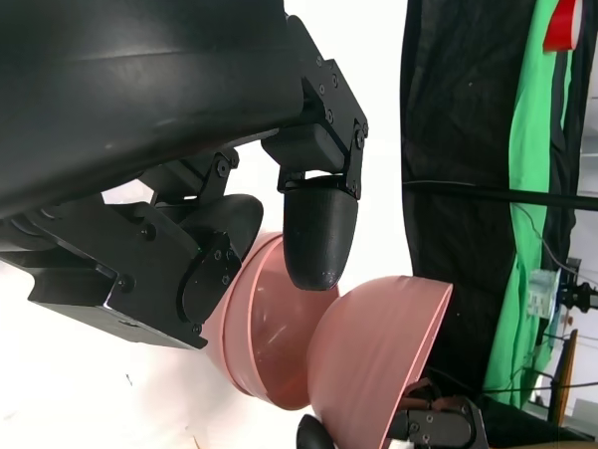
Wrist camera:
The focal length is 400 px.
[request] the depth at the held bowl near x=385, y=363?
[reply] 191mm
[request] Relative to the camera, is the point at x=474, y=366 nearer than the point at x=162, y=119? (yes/no)
[reply] no
[request] Please verify whether the lens is less than 30mm from the point at x=117, y=310. (yes/no)
[reply] no
